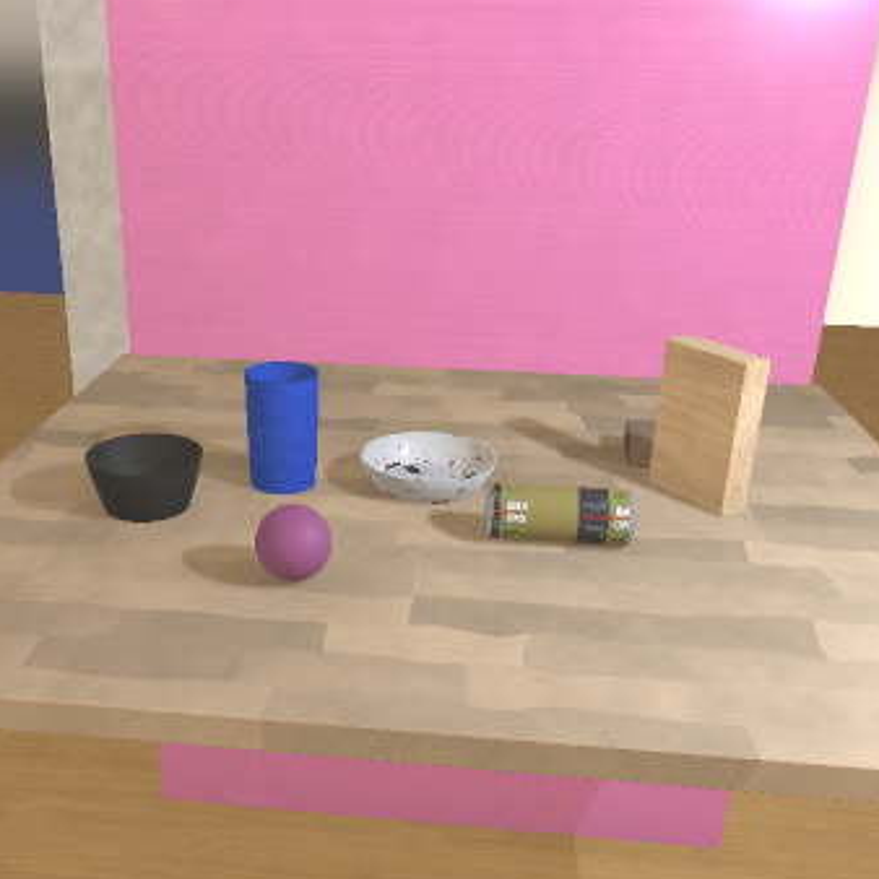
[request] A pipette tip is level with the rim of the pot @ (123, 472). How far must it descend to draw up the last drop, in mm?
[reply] 51 mm
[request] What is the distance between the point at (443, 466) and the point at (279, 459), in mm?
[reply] 195 mm
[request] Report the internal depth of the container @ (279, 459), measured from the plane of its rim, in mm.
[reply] 117 mm
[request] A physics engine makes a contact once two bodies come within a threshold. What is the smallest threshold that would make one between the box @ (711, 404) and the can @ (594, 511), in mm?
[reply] 110 mm
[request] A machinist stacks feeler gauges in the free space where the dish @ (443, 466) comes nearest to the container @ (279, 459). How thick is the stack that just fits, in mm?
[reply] 46 mm
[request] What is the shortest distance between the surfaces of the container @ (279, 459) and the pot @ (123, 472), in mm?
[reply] 53 mm
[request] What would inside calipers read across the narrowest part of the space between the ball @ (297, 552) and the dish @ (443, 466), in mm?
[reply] 143 mm
